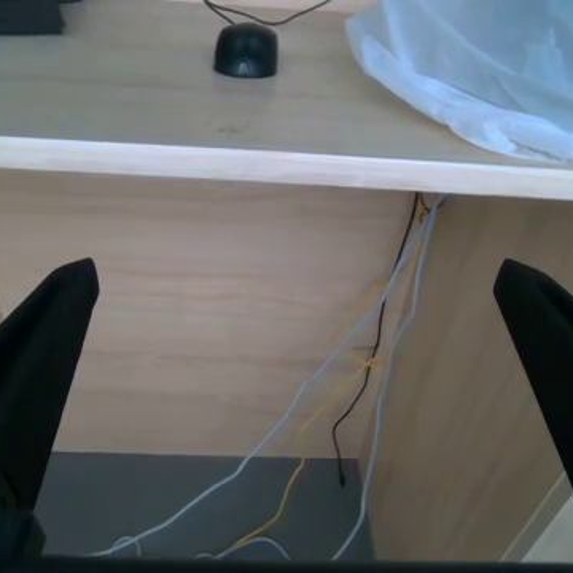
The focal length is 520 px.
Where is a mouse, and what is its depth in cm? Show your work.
Pixel: (247, 40)
Edge pixels: (215, 50), (277, 50)
Apparent size = 277 - 215 = 62 px
True size ≈ 5.0 cm
Distance from the camera = focal length × true size / apparent size = 520 × 5.0 / 62 = 41.9 cm
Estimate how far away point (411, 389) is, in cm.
91.8
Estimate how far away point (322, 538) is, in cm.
111.8
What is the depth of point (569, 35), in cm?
26.8
